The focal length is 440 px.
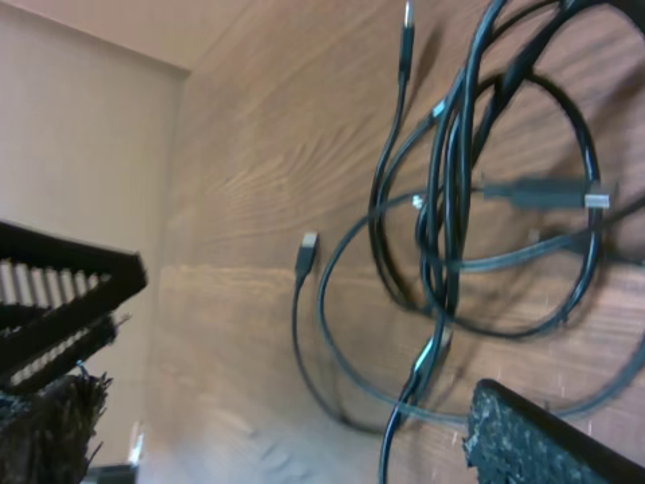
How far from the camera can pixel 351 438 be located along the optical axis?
317 mm

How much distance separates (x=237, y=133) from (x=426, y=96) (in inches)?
13.41

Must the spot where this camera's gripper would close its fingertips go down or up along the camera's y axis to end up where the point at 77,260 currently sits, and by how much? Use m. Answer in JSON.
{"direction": "up", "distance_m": 0.027}

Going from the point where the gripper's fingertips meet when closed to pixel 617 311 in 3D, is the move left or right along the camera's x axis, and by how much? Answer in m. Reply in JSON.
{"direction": "right", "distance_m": 0.131}

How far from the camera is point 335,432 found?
1.090ft

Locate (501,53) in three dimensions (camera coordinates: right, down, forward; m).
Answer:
(0.101, -0.107, 0.254)

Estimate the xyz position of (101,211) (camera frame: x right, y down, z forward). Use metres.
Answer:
(-0.423, -0.058, 0.800)

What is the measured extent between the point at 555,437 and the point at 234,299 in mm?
473

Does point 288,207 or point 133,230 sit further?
point 133,230

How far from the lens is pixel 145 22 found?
684 millimetres

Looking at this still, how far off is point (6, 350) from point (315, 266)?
268mm

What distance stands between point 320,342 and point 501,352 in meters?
0.163

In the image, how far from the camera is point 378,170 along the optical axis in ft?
1.068

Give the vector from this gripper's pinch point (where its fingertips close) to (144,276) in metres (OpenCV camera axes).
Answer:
(-0.069, -0.020, 0.088)

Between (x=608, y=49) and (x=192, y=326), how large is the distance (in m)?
0.576

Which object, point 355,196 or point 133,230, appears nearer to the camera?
point 355,196

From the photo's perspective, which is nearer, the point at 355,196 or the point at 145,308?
the point at 355,196

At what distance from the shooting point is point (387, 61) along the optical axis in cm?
33.8

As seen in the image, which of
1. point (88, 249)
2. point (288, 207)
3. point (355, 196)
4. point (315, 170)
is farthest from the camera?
point (288, 207)

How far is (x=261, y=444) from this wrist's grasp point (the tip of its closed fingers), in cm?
37.1

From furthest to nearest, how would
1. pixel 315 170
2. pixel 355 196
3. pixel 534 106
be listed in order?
pixel 315 170 > pixel 355 196 > pixel 534 106

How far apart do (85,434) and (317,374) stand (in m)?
0.290

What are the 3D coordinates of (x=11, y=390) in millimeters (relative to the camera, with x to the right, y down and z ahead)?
(-161, 77, 212)

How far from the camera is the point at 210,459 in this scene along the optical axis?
0.521 metres

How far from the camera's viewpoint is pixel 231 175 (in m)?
0.581

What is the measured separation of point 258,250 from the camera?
18.86 inches

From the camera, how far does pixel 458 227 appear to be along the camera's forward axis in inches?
7.20
